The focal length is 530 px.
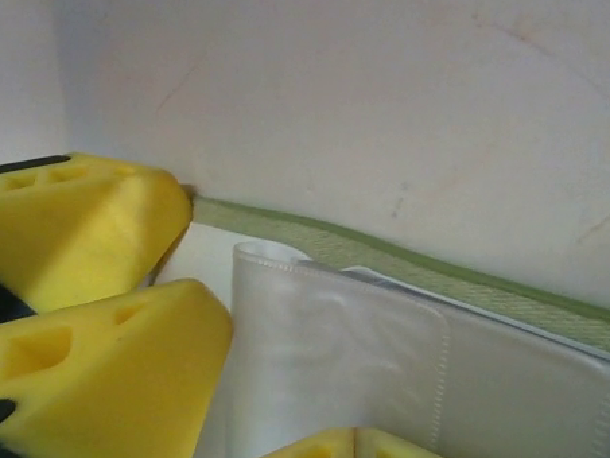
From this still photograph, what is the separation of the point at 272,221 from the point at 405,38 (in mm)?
50

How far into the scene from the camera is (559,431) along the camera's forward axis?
0.241ft

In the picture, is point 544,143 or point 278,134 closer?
point 544,143

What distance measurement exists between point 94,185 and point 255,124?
48mm

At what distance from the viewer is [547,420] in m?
0.075

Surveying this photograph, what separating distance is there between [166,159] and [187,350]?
0.079 m

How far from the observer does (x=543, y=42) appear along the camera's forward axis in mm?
70

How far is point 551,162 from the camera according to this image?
0.070 meters

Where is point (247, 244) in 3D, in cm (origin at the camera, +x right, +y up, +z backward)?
(-1.3, -0.4, -12.7)

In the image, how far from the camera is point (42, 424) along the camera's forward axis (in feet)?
0.238

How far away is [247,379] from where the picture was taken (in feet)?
0.449

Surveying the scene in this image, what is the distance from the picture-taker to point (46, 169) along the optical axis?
15.3 centimetres

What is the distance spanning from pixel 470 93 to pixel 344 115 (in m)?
0.028

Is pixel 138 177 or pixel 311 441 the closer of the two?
pixel 311 441

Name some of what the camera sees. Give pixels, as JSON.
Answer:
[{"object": "clear sleeve", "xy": [485, 373]}]

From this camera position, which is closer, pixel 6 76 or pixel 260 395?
pixel 260 395

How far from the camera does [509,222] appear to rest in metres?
0.077

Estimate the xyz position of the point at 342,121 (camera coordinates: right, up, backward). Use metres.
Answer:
(0.007, 0.020, -0.101)
